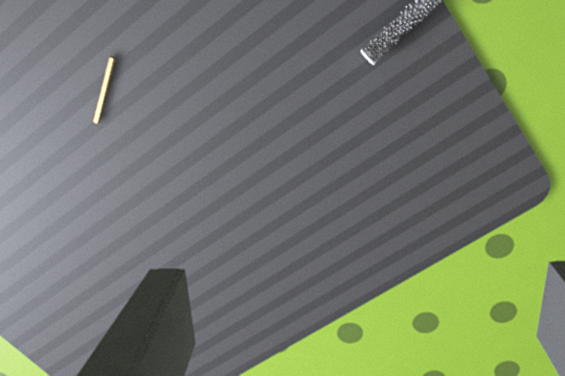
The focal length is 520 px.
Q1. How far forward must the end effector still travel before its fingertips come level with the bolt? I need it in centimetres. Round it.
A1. 21

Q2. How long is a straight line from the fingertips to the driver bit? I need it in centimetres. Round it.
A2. 27

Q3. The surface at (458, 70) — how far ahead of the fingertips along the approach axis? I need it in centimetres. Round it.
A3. 22

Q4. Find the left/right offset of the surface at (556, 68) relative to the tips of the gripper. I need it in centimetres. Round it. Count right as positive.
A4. +13

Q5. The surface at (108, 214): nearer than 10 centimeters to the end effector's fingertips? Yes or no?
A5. no

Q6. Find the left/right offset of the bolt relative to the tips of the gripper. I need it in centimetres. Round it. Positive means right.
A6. +3

